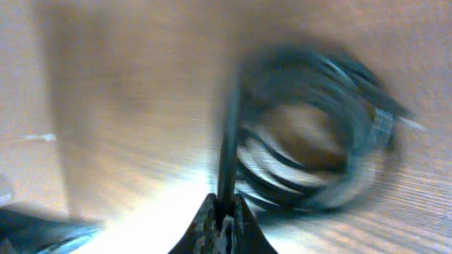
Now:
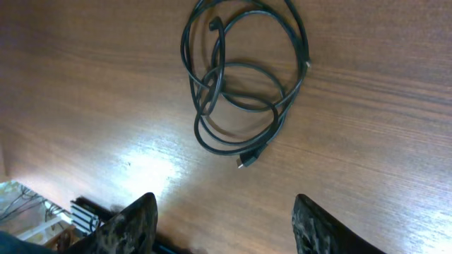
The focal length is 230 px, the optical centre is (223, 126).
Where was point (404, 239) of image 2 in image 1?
out of view
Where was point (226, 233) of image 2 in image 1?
out of view
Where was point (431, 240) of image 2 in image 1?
out of view
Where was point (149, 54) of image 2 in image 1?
[151, 162]
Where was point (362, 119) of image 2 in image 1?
out of view
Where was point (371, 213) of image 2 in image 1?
out of view
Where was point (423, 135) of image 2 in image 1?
out of view
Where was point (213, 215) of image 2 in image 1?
out of view
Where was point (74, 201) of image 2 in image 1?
out of view
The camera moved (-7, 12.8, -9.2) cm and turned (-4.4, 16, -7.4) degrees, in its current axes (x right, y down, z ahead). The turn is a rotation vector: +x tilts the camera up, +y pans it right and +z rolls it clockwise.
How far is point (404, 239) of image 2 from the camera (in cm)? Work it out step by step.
Match in image 1: out of view, so can't triangulate
Depth: about 26.4 cm
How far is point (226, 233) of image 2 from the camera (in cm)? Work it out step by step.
Match in image 1: out of view, so can't triangulate
Depth: about 37.7 cm
